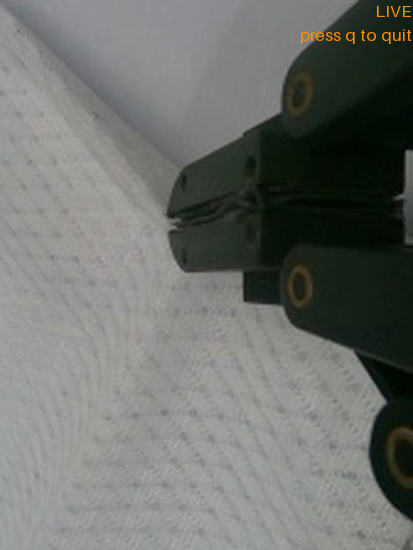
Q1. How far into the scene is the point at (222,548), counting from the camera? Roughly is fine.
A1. 12 centimeters

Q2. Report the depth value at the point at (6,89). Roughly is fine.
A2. 14 centimeters

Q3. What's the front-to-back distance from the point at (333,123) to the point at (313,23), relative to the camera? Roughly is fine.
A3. 5 centimeters

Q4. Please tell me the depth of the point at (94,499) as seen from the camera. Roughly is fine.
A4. 14 centimeters

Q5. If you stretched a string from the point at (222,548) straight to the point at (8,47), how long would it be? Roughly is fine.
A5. 14 centimeters

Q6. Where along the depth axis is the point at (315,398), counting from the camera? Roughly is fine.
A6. 10 centimeters

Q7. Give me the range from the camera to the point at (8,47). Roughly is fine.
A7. 14 centimeters

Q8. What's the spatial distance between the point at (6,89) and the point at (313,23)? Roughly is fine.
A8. 8 centimeters

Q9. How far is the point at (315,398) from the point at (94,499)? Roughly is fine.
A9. 7 centimeters

